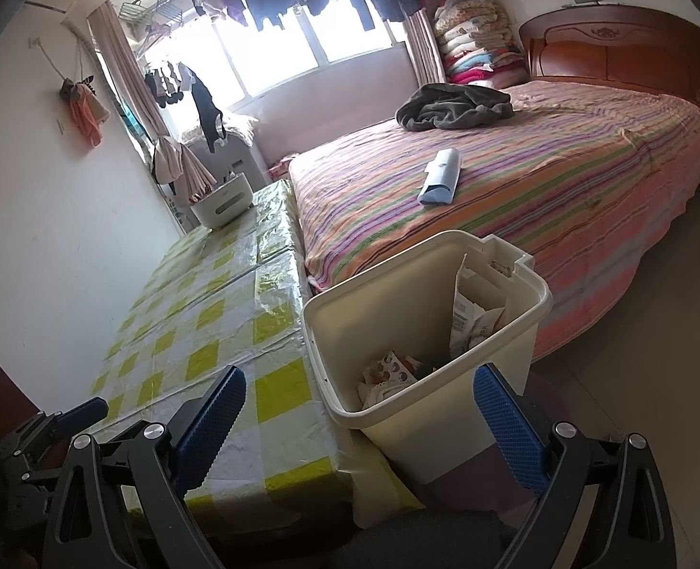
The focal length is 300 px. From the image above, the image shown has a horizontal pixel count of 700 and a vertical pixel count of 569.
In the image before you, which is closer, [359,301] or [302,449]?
[302,449]

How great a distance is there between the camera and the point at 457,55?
190.9 cm

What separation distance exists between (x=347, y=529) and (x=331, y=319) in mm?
225

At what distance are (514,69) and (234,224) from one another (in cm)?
249.4

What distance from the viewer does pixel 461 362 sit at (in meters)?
0.20

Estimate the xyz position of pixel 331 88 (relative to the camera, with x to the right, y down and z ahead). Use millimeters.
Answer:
(-192, -1852, 2344)

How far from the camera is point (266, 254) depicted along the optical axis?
52.8 centimetres

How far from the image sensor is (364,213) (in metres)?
0.47

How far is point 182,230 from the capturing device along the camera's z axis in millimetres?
1620

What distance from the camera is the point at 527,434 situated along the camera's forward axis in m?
0.07

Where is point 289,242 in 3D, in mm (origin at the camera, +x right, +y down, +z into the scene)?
(-111, -78, 535)

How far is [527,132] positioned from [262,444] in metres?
0.81

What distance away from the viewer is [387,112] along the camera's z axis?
8.357ft

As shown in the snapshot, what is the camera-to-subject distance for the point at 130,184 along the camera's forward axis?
1172 millimetres

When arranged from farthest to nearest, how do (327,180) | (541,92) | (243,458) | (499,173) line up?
(541,92) > (327,180) > (499,173) > (243,458)

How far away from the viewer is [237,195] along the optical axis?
0.87 meters

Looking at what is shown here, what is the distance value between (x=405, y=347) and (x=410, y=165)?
40.4 centimetres

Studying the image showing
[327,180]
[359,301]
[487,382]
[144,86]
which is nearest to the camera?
[487,382]

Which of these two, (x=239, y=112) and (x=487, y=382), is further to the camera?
(x=239, y=112)

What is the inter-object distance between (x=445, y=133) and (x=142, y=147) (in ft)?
5.71

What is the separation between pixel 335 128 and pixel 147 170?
5.844 ft

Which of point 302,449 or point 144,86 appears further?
point 144,86

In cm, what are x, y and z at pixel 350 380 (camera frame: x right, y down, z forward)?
(0.1, 12.4, 36.5)
